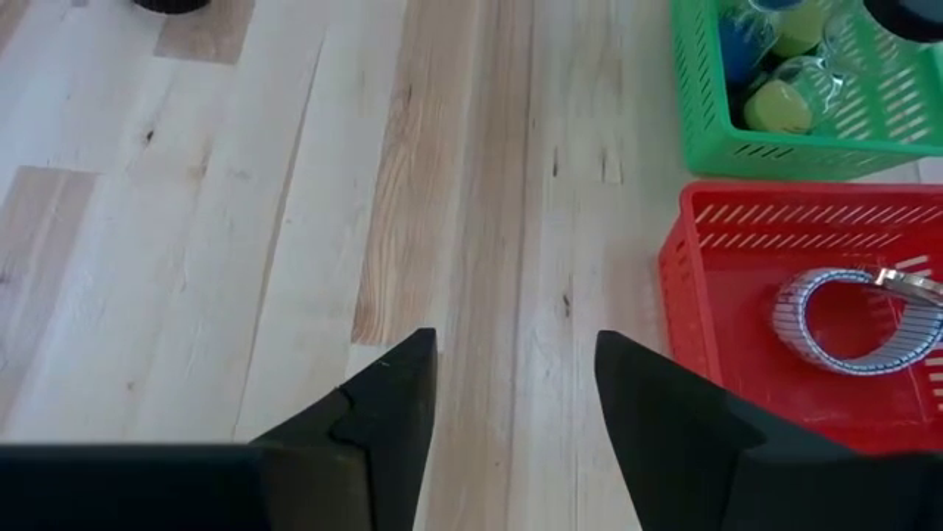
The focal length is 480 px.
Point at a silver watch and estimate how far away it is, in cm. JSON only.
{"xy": [908, 347], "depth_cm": 21.9}
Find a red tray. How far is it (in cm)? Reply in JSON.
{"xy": [758, 233], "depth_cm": 23.1}
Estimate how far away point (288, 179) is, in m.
0.248
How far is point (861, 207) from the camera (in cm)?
21.2
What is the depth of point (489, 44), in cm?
28.2
